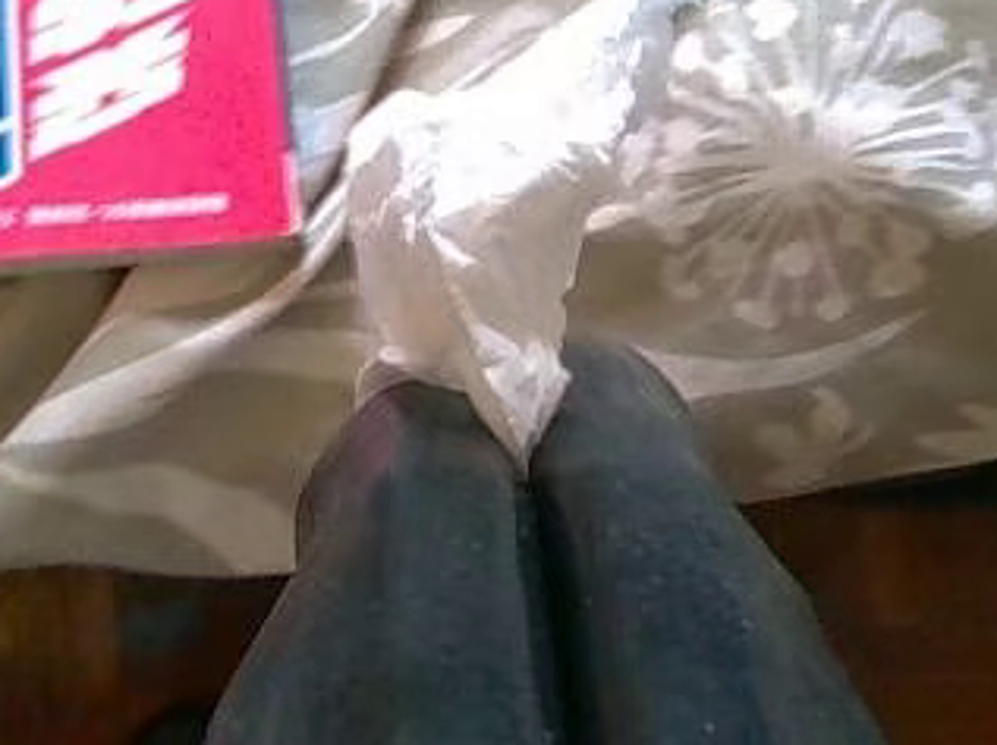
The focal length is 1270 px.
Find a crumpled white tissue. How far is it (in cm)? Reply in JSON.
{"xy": [489, 221], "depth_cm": 8.6}
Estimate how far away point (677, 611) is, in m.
0.061
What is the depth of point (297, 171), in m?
0.245
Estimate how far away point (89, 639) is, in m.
0.677
